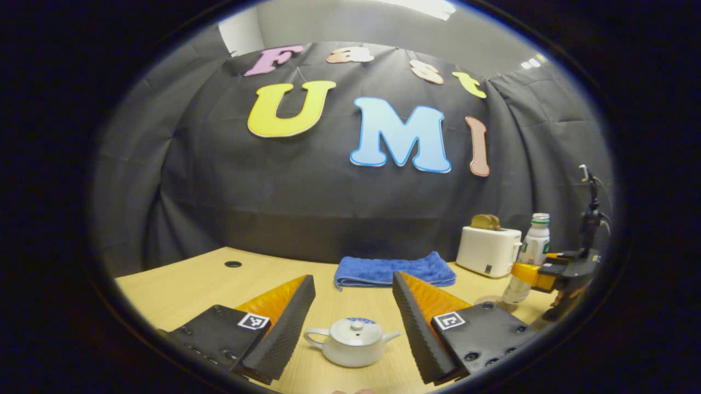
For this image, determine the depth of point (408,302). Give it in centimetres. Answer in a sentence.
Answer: Point (408,302) appears at a camera distance of 9.0 centimetres.
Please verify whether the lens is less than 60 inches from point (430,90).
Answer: Yep.
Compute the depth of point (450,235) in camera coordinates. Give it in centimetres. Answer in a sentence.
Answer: Point (450,235) appears at a camera distance of 58.9 centimetres.
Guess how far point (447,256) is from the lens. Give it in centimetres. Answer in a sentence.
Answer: Point (447,256) is at a depth of 58.8 centimetres.
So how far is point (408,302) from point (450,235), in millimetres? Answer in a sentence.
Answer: The distance separating point (408,302) and point (450,235) is roughly 614 millimetres.
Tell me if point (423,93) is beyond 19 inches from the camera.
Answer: Yep.
